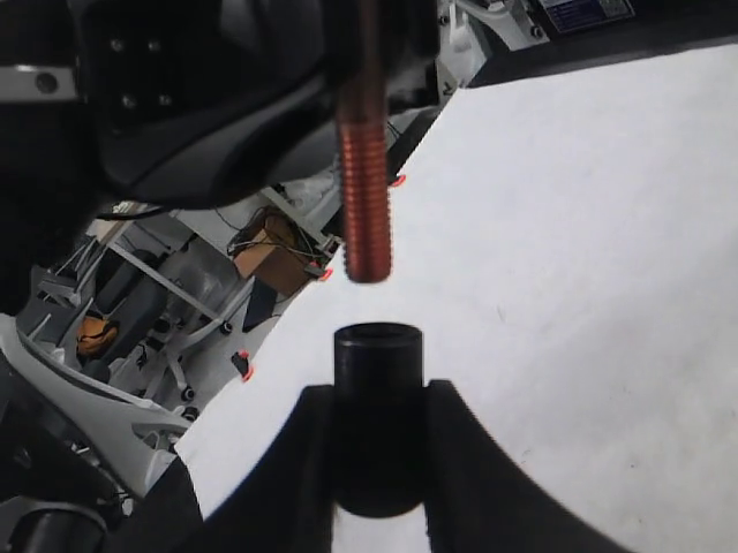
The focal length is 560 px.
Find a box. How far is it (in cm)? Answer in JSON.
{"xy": [268, 259], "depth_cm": 233.1}
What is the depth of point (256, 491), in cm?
7.9
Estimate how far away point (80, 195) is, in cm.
17.7
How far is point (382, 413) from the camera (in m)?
0.104
